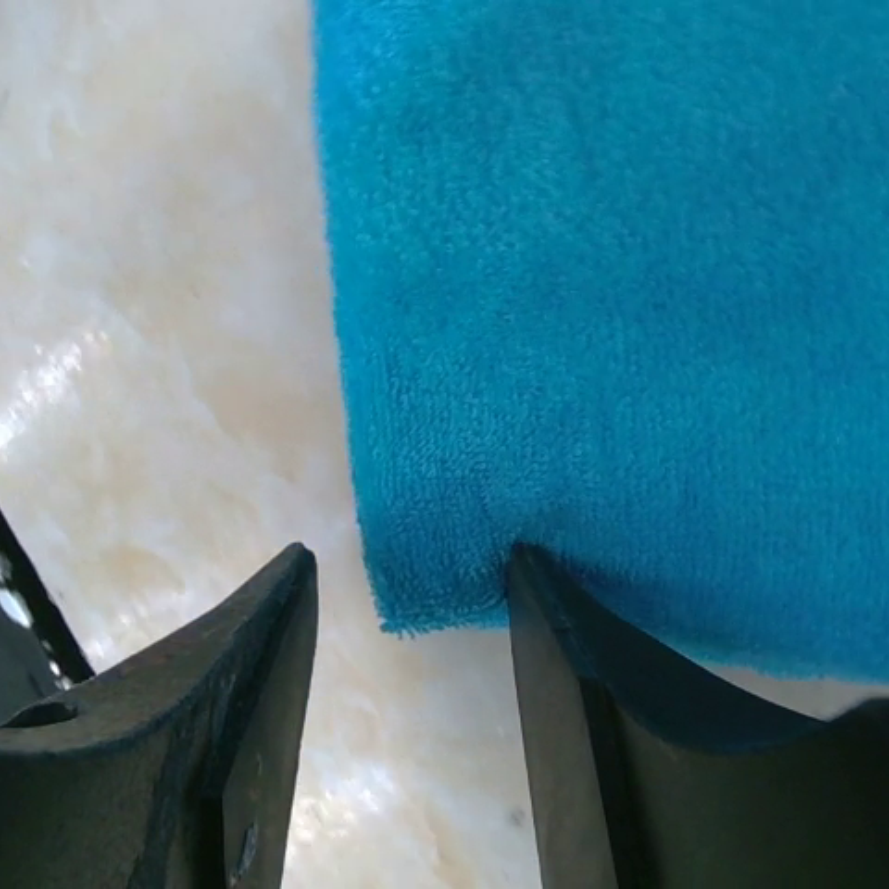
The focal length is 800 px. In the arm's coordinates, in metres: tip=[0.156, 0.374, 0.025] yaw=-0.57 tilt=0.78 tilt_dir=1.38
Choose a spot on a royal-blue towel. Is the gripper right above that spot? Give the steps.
Royal-blue towel: pixel (778, 250)
Spot straight below the gripper: (420, 556)
Offset right in the image ≈ 0.059 m
Offset up in the image ≈ 0.054 m
Image right, in the arm's axes = (cos(yaw), sin(yaw)) = (cos(-0.57), sin(-0.57)) = (0.842, -0.540)
Image up, in the arm's axes = (-sin(yaw), cos(yaw)) = (0.540, 0.842)
Move = offset right × image right + offset up × image up = 0.059 × (0.842, -0.540) + 0.054 × (0.540, 0.842) = (0.079, 0.014) m
New position = tip + move = (0.156, 0.374) + (0.079, 0.014) = (0.235, 0.388) m
Distance to move = √(0.079² + 0.014²) = 0.080 m
Lined up (within 0.02 m)? 0.080 ≥ 0.02, so no
